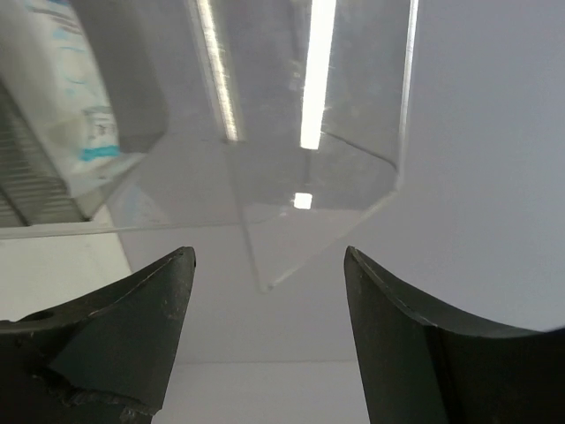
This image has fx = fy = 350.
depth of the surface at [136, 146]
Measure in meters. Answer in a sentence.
From the viewpoint of this photo, the surface at [136, 146] is 0.337 meters away.
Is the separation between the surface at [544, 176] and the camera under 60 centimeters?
yes
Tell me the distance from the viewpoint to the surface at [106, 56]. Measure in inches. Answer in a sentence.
Measured from the camera, the surface at [106, 56] is 13.7 inches away.
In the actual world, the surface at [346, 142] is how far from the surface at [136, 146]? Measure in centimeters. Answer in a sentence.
The surface at [346, 142] and the surface at [136, 146] sit about 24.8 centimeters from each other.
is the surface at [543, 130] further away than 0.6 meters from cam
no
